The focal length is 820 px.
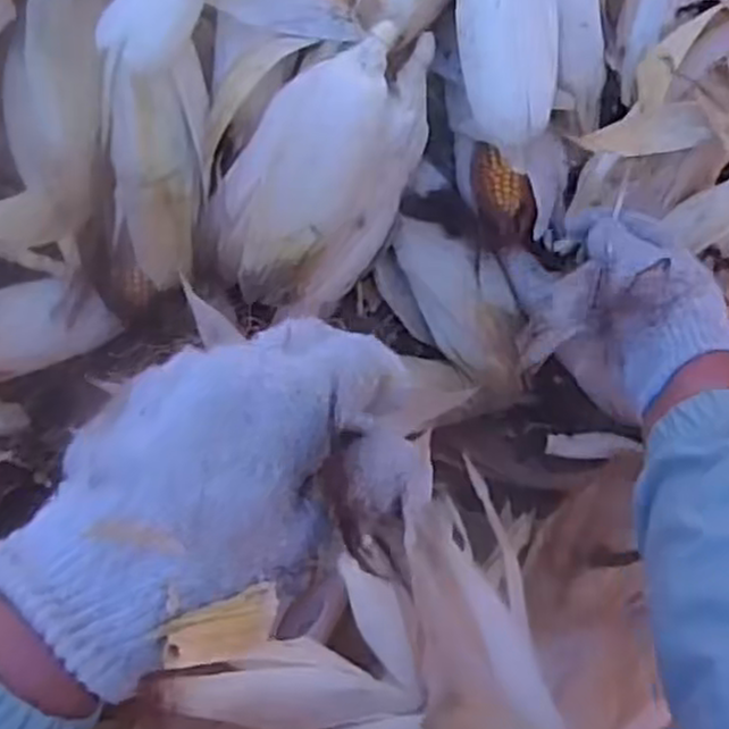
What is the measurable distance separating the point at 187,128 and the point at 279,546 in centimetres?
42.3

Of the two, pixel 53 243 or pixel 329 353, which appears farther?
pixel 53 243

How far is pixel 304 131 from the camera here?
1.944ft

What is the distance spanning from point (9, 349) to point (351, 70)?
1.128ft

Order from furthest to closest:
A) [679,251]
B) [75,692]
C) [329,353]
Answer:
[679,251]
[329,353]
[75,692]

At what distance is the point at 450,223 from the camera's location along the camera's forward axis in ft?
2.18

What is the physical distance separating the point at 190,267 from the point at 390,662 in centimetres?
32.2

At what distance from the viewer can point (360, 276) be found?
690mm

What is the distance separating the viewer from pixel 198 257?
0.64m

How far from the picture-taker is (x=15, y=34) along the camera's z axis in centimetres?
59.1

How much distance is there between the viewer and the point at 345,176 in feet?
2.00

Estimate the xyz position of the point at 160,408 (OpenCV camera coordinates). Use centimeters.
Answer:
(-7.0, 1.5, 28.0)

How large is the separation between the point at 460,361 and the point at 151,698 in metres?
0.35

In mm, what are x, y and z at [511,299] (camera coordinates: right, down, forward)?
(119, -54, 682)

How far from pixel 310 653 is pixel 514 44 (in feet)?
1.46

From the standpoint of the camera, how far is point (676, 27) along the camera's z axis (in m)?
0.62

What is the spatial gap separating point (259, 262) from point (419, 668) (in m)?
0.31

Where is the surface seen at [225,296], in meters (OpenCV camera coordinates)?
(-0.117, -0.057, 0.684)

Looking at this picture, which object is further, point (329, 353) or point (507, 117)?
point (507, 117)

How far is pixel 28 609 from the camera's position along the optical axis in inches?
9.68

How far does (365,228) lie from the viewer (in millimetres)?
654

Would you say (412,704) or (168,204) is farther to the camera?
(168,204)

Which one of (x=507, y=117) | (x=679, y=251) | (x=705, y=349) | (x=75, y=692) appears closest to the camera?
(x=75, y=692)
